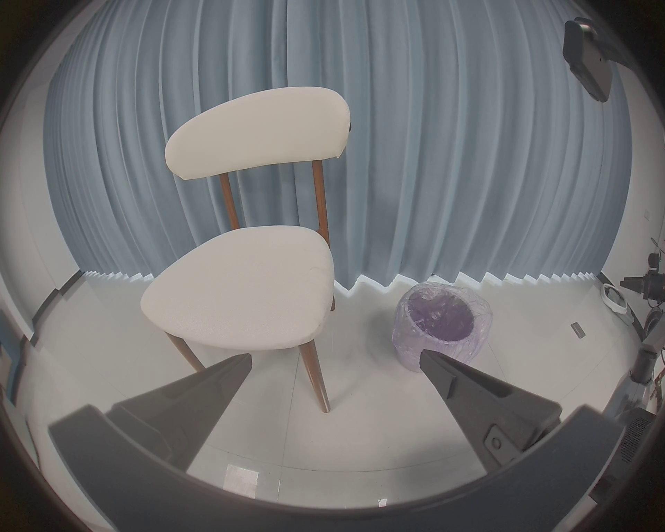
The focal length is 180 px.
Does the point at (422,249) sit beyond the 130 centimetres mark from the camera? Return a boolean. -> False
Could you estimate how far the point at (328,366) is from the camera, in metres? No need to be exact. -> 0.59
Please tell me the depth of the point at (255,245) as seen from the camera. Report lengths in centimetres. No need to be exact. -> 42
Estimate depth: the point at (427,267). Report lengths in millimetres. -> 801
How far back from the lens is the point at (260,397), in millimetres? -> 490
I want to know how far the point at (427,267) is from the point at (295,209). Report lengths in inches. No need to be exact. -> 26
